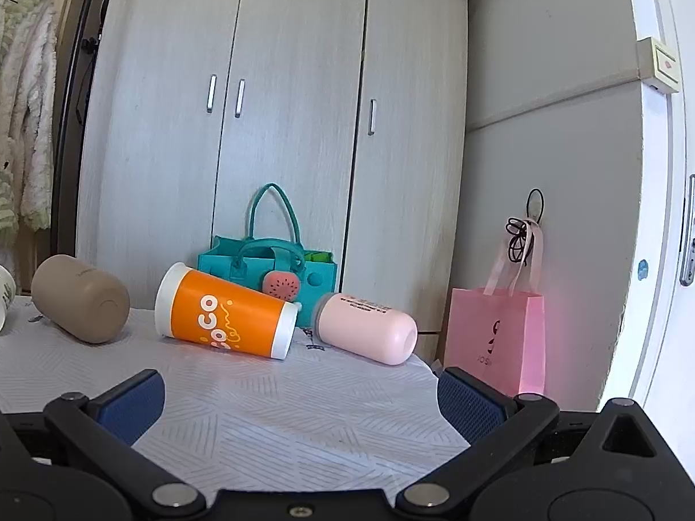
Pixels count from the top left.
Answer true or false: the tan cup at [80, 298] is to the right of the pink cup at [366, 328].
false
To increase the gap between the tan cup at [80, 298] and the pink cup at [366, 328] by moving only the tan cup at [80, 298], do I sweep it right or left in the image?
left
